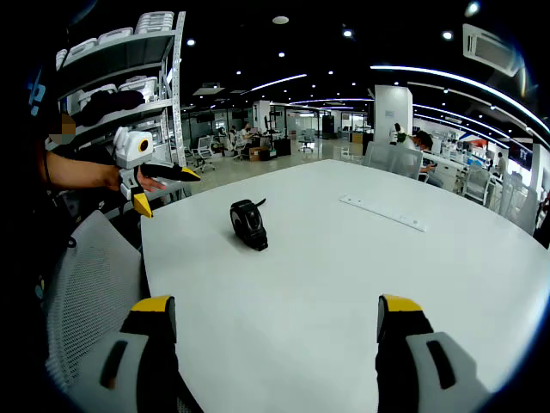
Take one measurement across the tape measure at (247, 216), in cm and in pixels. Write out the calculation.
True size: about 9.5 cm
Endpoints: (247, 199), (249, 246)
Size in pixels = sqrt((249 - 247)^2 + (246 - 199)^2) = 47 px
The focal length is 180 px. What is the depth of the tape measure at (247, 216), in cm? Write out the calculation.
Distance = focal length * true size / size in pixels = 180 * 9.5 / 47 = 36.4 cm
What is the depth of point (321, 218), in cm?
46.7
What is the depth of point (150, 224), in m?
0.473
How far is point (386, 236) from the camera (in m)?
0.379
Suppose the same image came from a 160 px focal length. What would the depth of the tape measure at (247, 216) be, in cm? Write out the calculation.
Distance = focal length * true size / size in pixels = 160 * 9.5 / 47 = 32.3 cm
